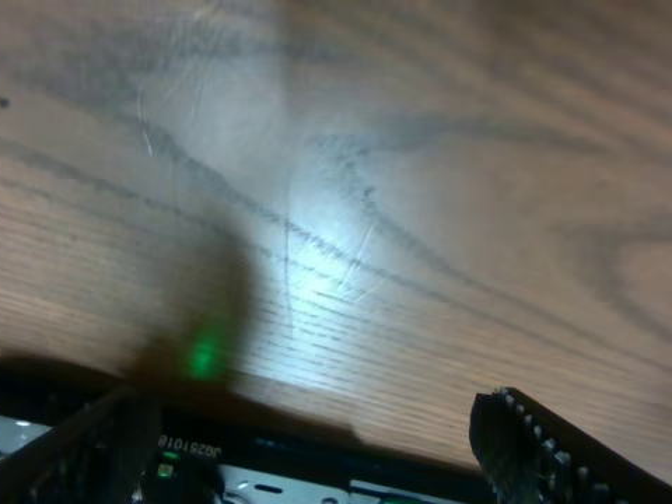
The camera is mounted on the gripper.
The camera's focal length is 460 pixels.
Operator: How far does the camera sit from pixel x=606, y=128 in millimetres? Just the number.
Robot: 161
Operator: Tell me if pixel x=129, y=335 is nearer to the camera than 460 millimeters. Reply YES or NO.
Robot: YES.
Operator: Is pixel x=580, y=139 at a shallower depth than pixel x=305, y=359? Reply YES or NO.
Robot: YES.
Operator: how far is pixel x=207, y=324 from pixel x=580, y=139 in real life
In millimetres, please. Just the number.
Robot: 174
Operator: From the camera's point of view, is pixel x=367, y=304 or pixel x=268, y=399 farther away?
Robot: pixel x=268, y=399
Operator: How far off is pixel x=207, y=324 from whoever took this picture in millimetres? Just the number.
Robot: 217
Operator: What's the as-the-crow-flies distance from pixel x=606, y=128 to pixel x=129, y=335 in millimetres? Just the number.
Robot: 223
